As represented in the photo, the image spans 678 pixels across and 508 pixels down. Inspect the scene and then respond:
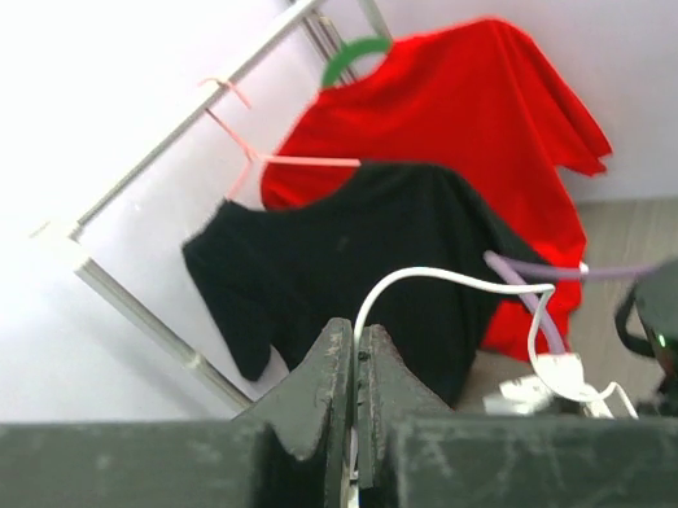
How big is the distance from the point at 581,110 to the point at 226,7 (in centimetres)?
54.6

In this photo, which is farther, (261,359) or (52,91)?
(261,359)

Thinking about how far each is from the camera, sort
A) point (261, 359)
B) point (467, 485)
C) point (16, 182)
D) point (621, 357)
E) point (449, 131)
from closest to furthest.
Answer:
1. point (467, 485)
2. point (16, 182)
3. point (621, 357)
4. point (449, 131)
5. point (261, 359)

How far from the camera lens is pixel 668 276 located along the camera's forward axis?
0.987ft

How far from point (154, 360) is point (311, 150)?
355 mm

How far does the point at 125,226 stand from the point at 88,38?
0.236 metres

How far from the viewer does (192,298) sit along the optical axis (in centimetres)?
80.1

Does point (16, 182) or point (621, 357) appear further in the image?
point (621, 357)

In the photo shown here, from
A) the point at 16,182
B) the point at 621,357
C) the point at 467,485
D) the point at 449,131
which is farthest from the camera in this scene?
the point at 449,131

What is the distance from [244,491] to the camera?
0.109ft

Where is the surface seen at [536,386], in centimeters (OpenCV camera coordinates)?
(10.9, 7.3, 30.2)

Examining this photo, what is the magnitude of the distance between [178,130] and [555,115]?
1.746 ft

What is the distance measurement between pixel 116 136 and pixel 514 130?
53.9 cm

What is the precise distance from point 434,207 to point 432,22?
385mm

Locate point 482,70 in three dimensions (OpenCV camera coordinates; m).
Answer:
(0.195, -0.248, 0.755)

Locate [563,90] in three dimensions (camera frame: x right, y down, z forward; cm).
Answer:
(31.7, -23.1, 78.0)

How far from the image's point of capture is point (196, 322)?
80.5 cm

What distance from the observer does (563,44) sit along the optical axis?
2.584 feet

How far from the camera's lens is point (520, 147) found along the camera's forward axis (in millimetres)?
807

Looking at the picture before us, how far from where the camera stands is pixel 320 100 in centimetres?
74.2

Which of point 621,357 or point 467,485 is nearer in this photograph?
point 467,485

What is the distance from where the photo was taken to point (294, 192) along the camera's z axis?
2.628 ft

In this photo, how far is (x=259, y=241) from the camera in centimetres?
71.8
